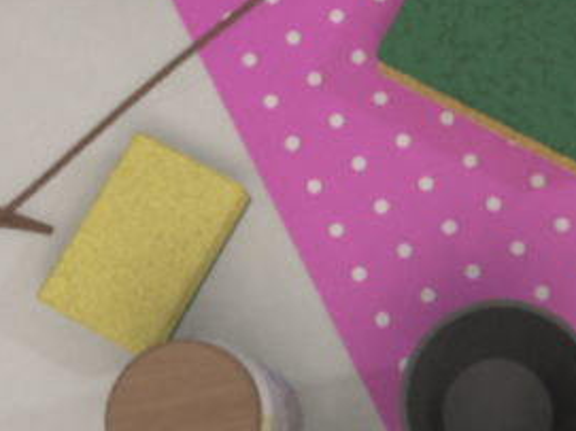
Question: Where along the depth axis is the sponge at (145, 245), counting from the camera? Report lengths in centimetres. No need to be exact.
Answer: About 63 centimetres

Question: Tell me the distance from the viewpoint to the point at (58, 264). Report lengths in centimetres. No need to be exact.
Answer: About 64 centimetres

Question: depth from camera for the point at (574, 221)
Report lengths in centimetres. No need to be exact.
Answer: About 64 centimetres

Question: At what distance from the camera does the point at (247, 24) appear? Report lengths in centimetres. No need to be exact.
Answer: About 68 centimetres

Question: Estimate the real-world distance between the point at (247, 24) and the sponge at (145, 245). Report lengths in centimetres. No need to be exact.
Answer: About 12 centimetres

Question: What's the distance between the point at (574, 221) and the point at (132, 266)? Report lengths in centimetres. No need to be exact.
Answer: About 20 centimetres

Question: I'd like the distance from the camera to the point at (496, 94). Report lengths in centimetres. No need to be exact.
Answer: About 62 centimetres

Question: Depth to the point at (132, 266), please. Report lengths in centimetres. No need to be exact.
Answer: About 63 centimetres

